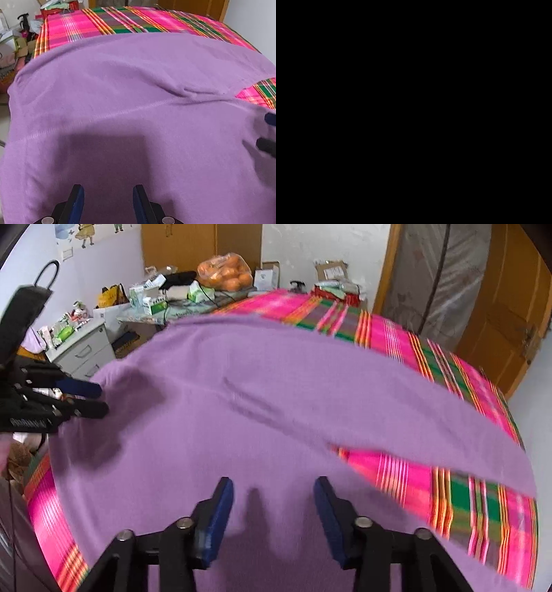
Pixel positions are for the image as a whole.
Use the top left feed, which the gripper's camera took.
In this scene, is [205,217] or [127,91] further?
[127,91]

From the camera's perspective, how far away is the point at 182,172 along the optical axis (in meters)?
0.16

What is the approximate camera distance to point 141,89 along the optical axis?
215 millimetres

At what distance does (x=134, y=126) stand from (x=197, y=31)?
41.9 centimetres

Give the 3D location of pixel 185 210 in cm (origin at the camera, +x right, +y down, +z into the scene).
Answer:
(4.9, 8.9, 13.3)

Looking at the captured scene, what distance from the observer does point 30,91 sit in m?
0.19

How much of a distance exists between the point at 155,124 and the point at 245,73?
292mm

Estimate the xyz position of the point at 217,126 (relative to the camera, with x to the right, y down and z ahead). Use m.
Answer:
(0.105, 0.015, 0.202)

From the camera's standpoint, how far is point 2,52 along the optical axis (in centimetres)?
98.2

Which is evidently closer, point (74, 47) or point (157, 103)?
point (157, 103)

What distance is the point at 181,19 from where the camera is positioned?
1.650 feet

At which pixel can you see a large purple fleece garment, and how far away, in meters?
(133, 111), 0.191 meters

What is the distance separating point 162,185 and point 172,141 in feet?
0.16

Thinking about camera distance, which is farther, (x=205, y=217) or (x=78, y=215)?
(x=205, y=217)

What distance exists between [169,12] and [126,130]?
0.56 meters

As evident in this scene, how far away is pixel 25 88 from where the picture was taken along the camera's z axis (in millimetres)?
193

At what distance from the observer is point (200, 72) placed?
27.5 cm

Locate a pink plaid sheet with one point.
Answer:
(111,22)

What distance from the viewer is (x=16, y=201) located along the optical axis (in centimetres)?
10.4
